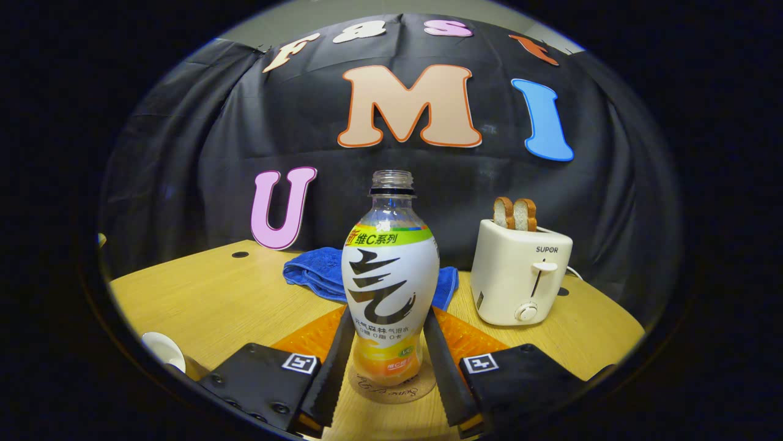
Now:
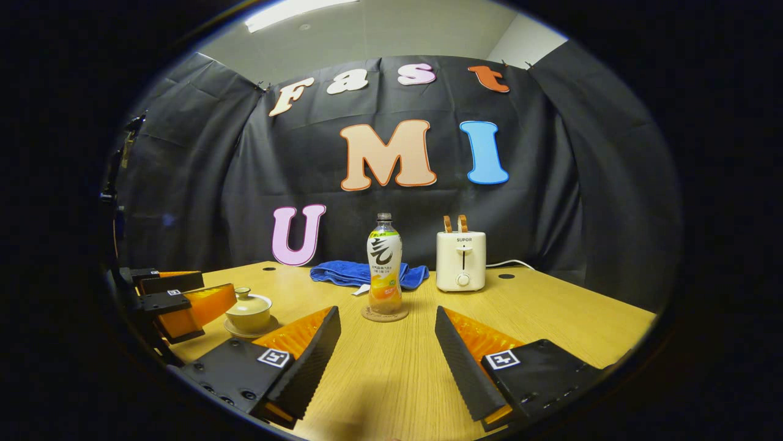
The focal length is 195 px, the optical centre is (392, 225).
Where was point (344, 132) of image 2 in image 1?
[348, 74]
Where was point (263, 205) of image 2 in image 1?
[243, 170]
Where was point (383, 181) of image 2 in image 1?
[401, 136]
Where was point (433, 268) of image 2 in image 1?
[464, 271]
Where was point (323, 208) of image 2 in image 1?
[313, 172]
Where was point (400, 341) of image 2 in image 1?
out of view
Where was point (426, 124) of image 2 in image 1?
[466, 71]
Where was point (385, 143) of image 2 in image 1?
[407, 87]
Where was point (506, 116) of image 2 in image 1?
[563, 86]
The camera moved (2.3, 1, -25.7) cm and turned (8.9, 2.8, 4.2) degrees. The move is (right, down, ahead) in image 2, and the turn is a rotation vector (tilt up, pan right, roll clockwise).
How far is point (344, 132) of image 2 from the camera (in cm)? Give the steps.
Same point in image 1: (348, 74)
Lens distortion: too large to triangulate
Depth: about 75.0 cm
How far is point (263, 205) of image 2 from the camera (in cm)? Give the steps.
Same point in image 1: (243, 170)
Lens distortion: too large to triangulate
Depth: about 83.8 cm
